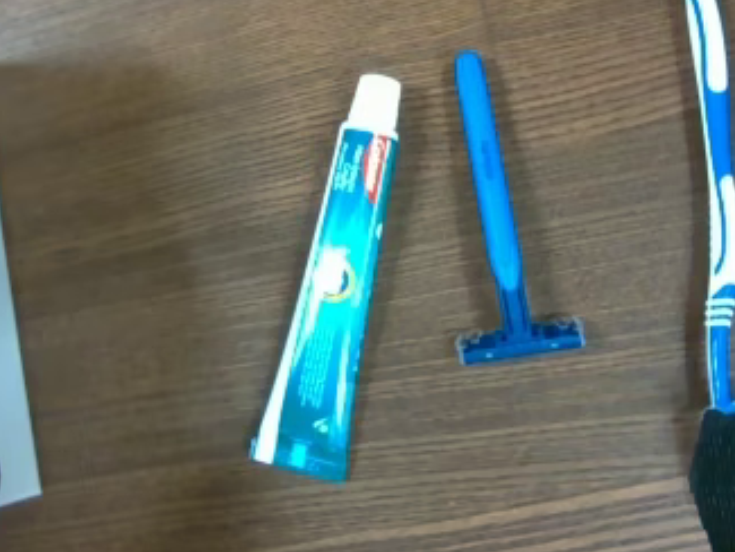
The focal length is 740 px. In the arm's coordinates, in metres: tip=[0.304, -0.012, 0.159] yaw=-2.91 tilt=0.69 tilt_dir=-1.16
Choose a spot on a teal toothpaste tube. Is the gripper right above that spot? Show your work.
Teal toothpaste tube: pixel (301, 444)
Where the gripper would land: (434, 392)
Offset right in the picture ≈ -0.046 m
Offset up in the picture ≈ -0.018 m
Picture right, in the arm's axes = (cos(yaw), sin(yaw)) = (cos(-2.91), sin(-2.91)) = (-0.973, -0.230)
Picture up, in the arm's axes = (-sin(yaw), cos(yaw)) = (0.230, -0.973)
Move = offset right · picture right + offset up · picture up = -0.046 · (-0.973, -0.230) + (-0.018) · (0.230, -0.973) = (0.041, 0.028) m
Goal = tip + move = (0.304, -0.012) + (0.041, 0.028) = (0.345, 0.016) m
Length of the move = √(0.041² + 0.028²) = 0.050 m
Lined up (within 0.02 m)? 0.050 ≥ 0.02, so no
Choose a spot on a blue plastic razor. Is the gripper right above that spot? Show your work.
Blue plastic razor: pixel (528, 338)
Where the gripper would land: (434, 392)
Offset right in the picture ≈ 0.032 m
Offset up in the picture ≈ 0.018 m
Picture right, in the arm's axes = (cos(yaw), sin(yaw)) = (cos(-2.91), sin(-2.91)) = (-0.973, -0.230)
Picture up, in the arm's axes = (-sin(yaw), cos(yaw)) = (0.230, -0.973)
Move = offset right · picture right + offset up · picture up = 0.032 · (-0.973, -0.230) + 0.018 · (0.230, -0.973) = (-0.027, -0.025) m
Goal = tip + move = (0.304, -0.012) + (-0.027, -0.025) = (0.277, -0.037) m
Length of the move = √((-0.027)² + (-0.025)²) = 0.037 m
Lined up (within 0.02 m)? 0.037 ≥ 0.02, so no
